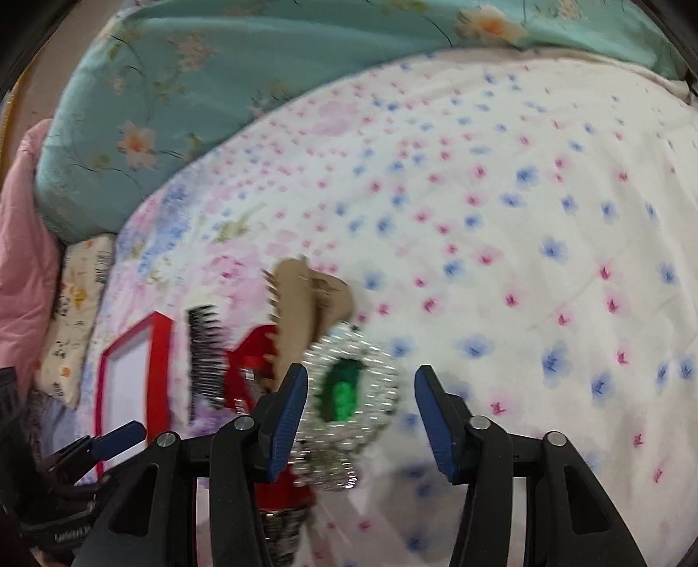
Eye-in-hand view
the surface at (467, 266) depth value: 0.144 m
the surface at (552, 283) depth value: 0.112 m
the surface at (211, 446) depth value: 0.062 m
the surface at (541, 245) depth value: 0.124 m
the surface at (583, 401) depth value: 0.078 m
the surface at (139, 406) depth value: 0.233 m
the surface at (139, 406)–the surface at (467, 266) distance: 0.366 m
